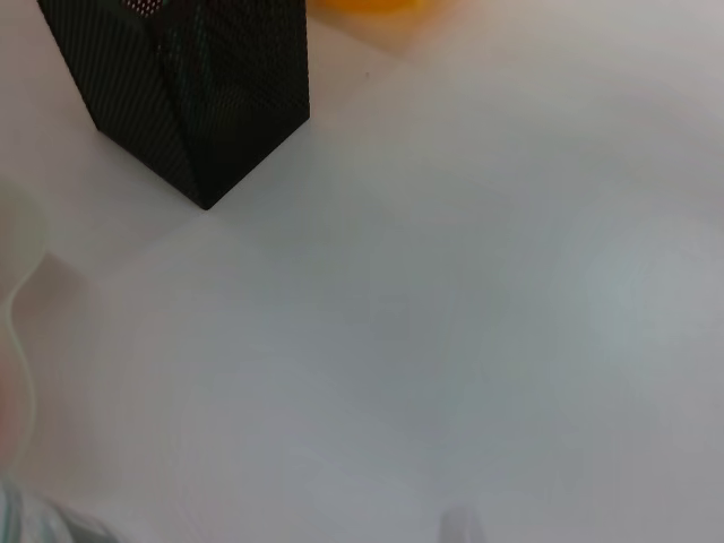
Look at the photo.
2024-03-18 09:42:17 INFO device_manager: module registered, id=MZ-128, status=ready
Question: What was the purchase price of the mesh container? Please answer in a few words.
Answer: The photo cannot tell.

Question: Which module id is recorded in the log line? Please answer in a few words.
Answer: MZ-128

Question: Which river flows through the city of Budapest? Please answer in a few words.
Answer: The Danube

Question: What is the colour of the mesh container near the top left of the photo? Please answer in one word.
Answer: Black

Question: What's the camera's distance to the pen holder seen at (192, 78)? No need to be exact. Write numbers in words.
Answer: Two hundred thirty-nine millimetres

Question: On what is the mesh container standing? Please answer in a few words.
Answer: On a pale, smooth surface.

